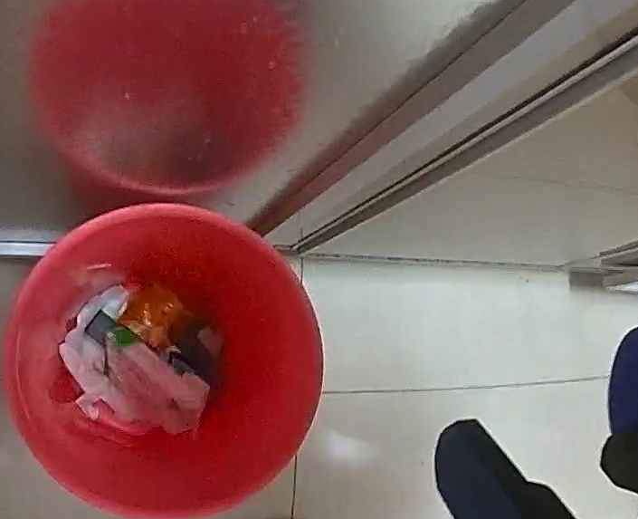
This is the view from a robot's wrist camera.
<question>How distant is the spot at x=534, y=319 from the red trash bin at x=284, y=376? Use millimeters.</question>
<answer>Roughly 492 millimeters in a straight line.</answer>
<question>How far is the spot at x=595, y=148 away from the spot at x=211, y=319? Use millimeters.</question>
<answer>roughly 394 millimeters</answer>
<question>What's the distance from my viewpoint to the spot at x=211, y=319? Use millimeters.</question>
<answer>It's roughly 550 millimeters from the lens.</answer>
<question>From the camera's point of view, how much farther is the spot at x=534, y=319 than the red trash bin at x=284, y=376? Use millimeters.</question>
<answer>Around 347 millimeters, I think.</answer>
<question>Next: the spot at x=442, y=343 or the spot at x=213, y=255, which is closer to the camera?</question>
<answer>That would be the spot at x=213, y=255.</answer>
